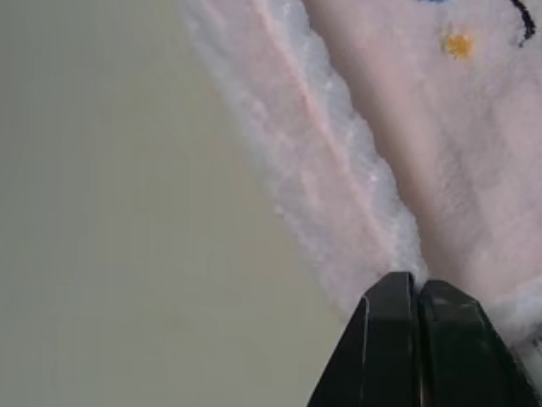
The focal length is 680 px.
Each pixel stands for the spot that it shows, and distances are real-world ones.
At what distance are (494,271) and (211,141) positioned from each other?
83 millimetres

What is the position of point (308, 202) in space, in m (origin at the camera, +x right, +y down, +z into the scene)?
(0.009, 0.000, 0.155)

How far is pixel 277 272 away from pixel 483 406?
85 mm

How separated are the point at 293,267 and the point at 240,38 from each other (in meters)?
0.061

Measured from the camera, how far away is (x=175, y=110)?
18.9 centimetres

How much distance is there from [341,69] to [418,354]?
0.288ft

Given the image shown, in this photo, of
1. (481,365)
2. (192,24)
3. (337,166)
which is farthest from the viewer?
(192,24)

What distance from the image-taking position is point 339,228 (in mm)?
149

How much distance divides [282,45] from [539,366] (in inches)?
3.74

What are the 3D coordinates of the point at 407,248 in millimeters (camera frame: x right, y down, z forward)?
(28, 9, 136)

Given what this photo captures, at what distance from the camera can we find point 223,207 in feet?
0.576

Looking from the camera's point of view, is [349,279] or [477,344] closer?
[477,344]

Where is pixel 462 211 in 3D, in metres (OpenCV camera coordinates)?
(0.041, 0.002, 0.141)

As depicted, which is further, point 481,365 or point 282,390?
point 282,390

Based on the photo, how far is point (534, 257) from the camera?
0.440 feet

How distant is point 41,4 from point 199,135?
0.238 ft

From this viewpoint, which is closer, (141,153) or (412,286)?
(412,286)

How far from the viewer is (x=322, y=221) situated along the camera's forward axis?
0.153m

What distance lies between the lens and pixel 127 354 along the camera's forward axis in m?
0.172

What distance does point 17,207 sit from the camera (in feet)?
0.644

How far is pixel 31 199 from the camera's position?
0.196 m

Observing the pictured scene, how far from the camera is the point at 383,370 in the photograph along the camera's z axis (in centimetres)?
9.4

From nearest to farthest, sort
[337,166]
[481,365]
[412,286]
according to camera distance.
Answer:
[481,365] < [412,286] < [337,166]
